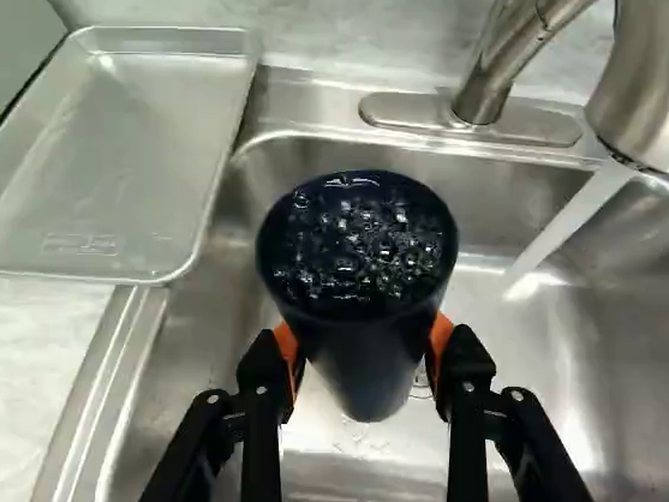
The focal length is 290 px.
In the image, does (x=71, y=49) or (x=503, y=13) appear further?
(x=71, y=49)

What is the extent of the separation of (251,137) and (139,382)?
0.250 m

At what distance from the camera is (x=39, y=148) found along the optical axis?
32.1cm

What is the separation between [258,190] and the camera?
352 mm

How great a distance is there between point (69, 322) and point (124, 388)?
0.243ft

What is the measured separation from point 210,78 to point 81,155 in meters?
0.162

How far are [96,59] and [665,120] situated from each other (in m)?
0.535

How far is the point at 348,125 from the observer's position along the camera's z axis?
0.332 meters

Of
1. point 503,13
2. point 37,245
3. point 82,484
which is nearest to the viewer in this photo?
point 82,484

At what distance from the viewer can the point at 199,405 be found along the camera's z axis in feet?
0.390

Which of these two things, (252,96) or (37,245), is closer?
(37,245)

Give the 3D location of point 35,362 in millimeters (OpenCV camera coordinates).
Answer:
(-226, 84, 229)

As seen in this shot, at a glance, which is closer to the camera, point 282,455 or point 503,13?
point 503,13

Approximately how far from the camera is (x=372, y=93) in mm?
352

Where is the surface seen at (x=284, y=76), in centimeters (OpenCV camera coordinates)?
(-6.1, -21.5, 36.9)

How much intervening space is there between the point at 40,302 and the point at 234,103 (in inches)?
10.13

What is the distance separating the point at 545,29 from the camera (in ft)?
0.601

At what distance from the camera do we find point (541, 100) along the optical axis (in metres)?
0.346

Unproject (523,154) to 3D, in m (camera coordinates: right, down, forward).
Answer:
(0.214, -0.110, 0.309)

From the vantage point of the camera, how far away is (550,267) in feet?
1.417

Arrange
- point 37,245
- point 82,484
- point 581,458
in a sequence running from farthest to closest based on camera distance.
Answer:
point 581,458
point 37,245
point 82,484

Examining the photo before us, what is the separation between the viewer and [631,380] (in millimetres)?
317
